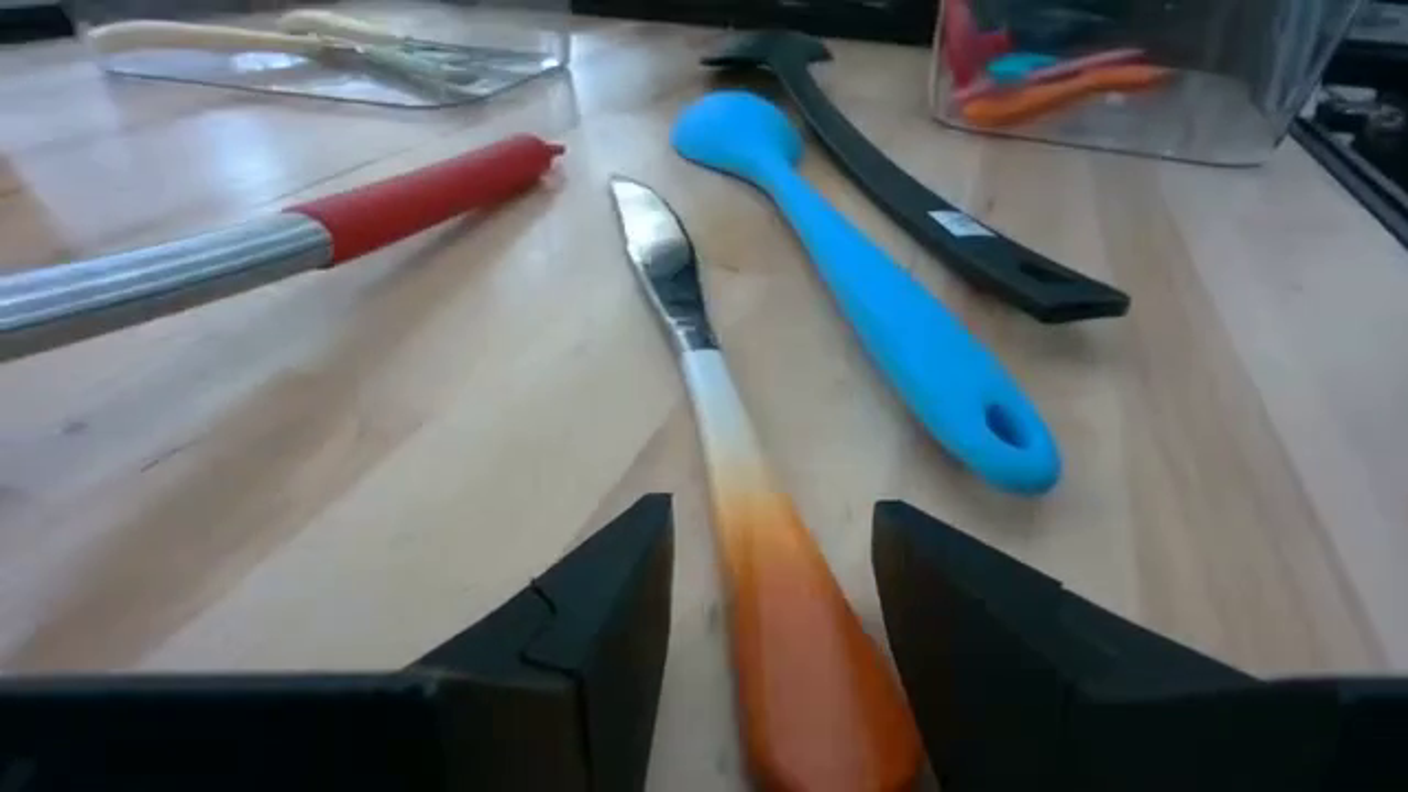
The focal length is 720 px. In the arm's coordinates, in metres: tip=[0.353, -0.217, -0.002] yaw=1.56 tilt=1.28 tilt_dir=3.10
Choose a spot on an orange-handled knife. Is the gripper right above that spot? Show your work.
Orange-handled knife: at (727, 496)
Where the gripper would land: (776, 526)
Error right in the image ≈ -0.007 m
Error up in the image ≈ 0.007 m
Image right, in the arm's axes = (cos(yaw), sin(yaw)) = (cos(1.56), sin(1.56)) = (0.011, 1.000)
Image up, in the arm's axes = (-sin(yaw), cos(yaw)) = (-1.000, 0.011)
Move = error right × image right + error up × image up = -0.007 × (0.011, 1.000) + 0.007 × (-1.000, 0.011) = (-0.007, -0.007) m
New position = tip + move = (0.353, -0.217) + (-0.007, -0.007) = (0.346, -0.224) m
Distance to move = √((-0.007)² + (-0.007)²) = 0.010 m
Lined up (within 0.02 m)? 0.010 < 0.02, so yes
